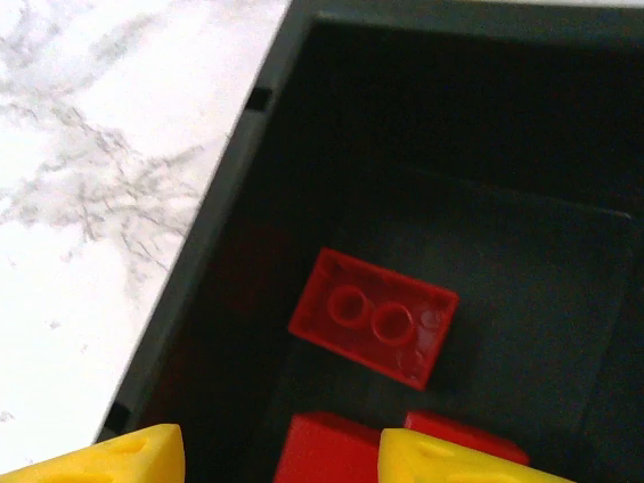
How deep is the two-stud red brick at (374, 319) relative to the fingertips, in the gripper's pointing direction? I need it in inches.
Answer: Around 2.2 inches forward.
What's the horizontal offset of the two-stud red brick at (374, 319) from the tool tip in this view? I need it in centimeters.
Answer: Roughly 3.0 centimeters right for the two-stud red brick at (374, 319).
